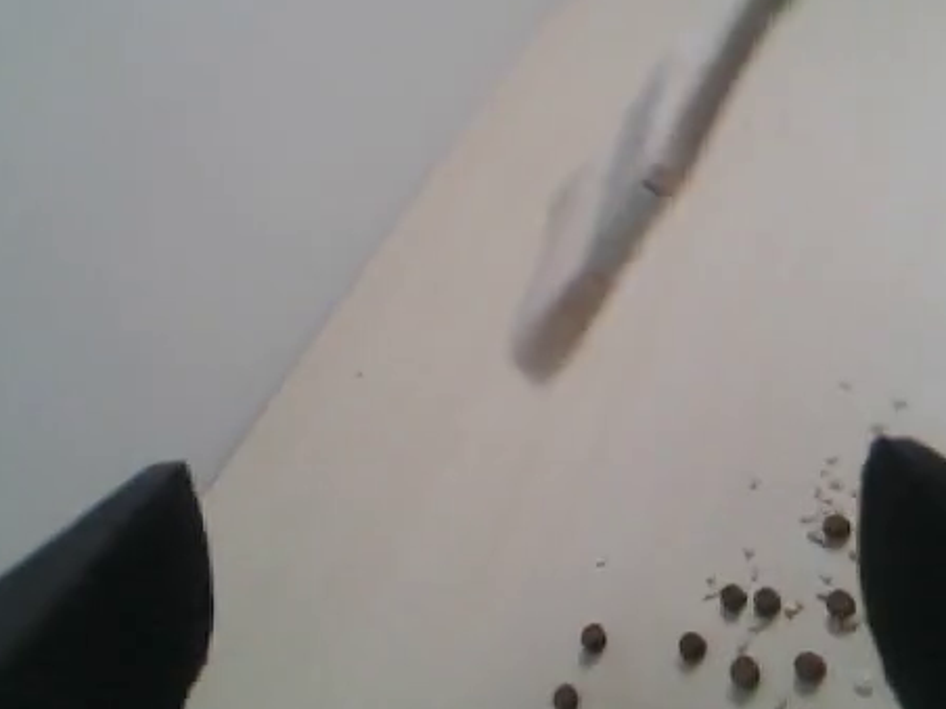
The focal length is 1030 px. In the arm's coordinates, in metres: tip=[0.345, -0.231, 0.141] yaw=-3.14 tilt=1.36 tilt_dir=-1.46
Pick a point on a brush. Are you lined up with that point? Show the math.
Brush: at (612, 201)
Going straight down, the gripper lands: below the picture
Error right in the picture ≈ -0.038 m
Error up in the picture ≈ 0.363 m
Picture right, in the arm's axes = (cos(yaw), sin(yaw)) = (cos(-3.14), sin(-3.14)) = (-1.000, -0.002)
Picture up, in the arm's axes = (-sin(yaw), cos(yaw)) = (0.002, -1.000)
Move = error right × picture right + error up × picture up = -0.038 × (-1.000, -0.002) + 0.363 × (0.002, -1.000) = (0.039, -0.363) m
Target = tip + move = (0.345, -0.231) + (0.039, -0.363) = (0.384, -0.594) m
Length of the move = √(0.039² + (-0.363)²) = 0.365 m
Lined up (within 0.02 m)? 0.365 ≥ 0.02, so no
